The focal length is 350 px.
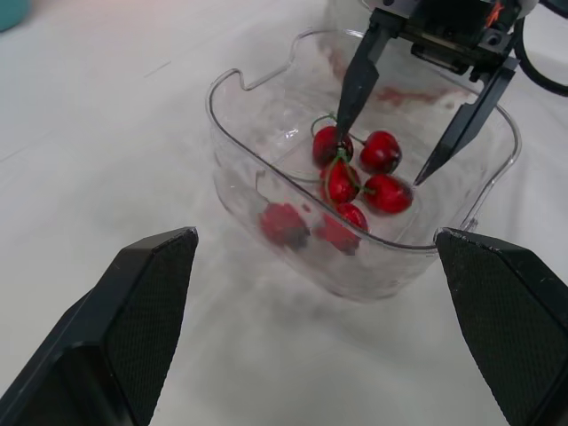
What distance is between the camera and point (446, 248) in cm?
9.9

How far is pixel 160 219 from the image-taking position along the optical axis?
22.6cm

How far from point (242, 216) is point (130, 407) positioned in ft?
0.572

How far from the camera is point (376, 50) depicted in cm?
18.6

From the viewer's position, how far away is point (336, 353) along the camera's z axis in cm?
19.0

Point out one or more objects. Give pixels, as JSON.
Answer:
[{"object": "clear bowl", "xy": [240, 169]}]

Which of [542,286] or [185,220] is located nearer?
[542,286]

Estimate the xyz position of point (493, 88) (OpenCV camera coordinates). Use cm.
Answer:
(10.0, -6.2, 16.7)

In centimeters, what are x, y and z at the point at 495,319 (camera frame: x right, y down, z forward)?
(4.4, 2.2, 7.4)

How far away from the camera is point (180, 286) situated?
8.8 cm

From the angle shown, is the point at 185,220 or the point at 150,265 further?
the point at 185,220

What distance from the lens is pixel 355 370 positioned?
0.185m

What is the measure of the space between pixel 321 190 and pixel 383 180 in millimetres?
44

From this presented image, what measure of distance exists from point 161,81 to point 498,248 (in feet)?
1.042

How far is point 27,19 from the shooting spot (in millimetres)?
357

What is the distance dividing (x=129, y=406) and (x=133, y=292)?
0.021 metres

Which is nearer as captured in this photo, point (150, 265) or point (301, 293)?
point (150, 265)

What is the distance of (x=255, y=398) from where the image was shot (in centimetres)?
17.1
